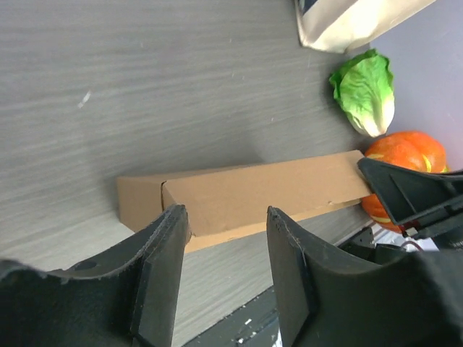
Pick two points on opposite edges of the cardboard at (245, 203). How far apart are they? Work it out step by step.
Real span ≈ 30.1 cm
Endpoints: (120, 218), (369, 190)
Span in pixels = √((369 - 120)² + (218 - 190)²) = 251 px
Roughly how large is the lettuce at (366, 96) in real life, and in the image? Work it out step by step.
Real span ≈ 17.4 cm
Endpoints: (355, 56), (377, 135)
Span in pixels = √((377 - 355)² + (135 - 56)²) = 82 px
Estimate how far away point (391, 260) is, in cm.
51.1
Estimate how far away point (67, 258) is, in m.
0.343
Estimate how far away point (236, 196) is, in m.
0.242
